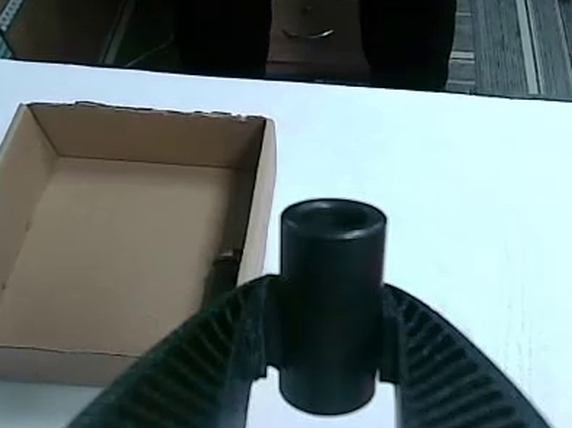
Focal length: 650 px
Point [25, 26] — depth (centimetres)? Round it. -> Approximately 125cm.
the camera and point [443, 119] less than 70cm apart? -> Yes.
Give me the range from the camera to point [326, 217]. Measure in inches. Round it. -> Approximately 5in.
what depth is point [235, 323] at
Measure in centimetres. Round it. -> Approximately 13cm.
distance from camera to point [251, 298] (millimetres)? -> Approximately 134mm.
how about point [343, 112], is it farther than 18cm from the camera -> Yes.
